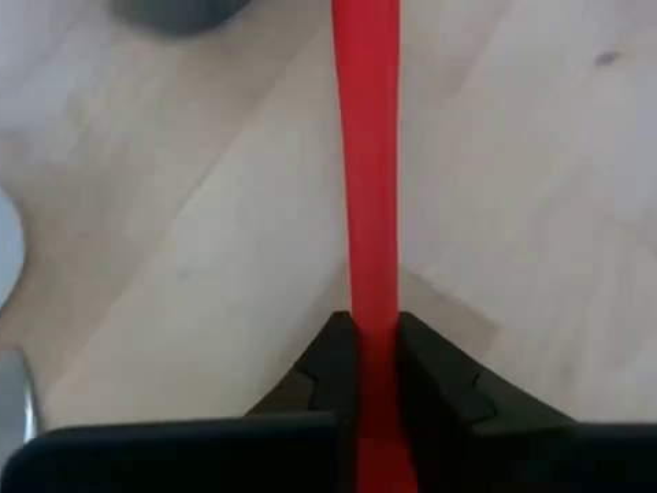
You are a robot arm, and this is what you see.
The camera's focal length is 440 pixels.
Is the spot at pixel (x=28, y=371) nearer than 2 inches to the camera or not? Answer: no
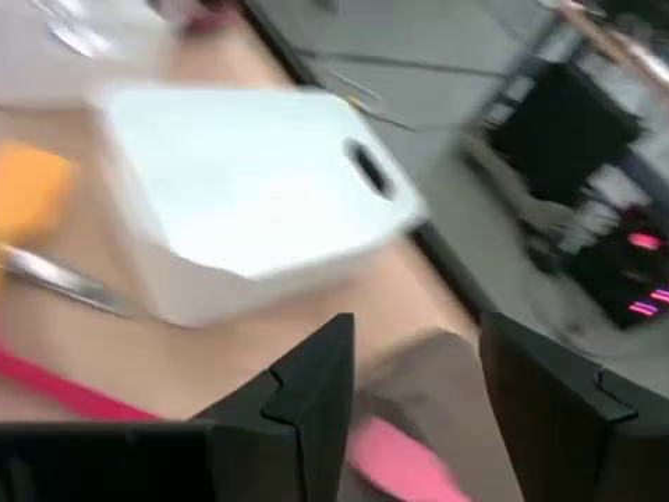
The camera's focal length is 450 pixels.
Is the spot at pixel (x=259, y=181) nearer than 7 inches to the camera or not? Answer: no
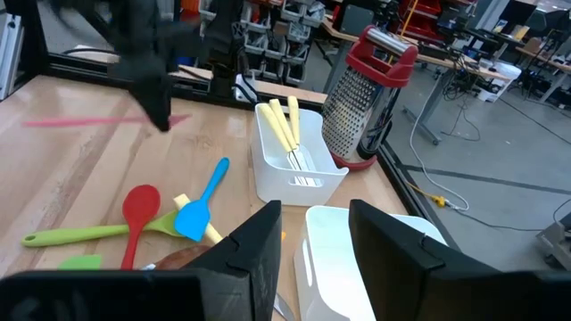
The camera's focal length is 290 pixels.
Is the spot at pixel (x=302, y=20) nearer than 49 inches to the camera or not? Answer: no
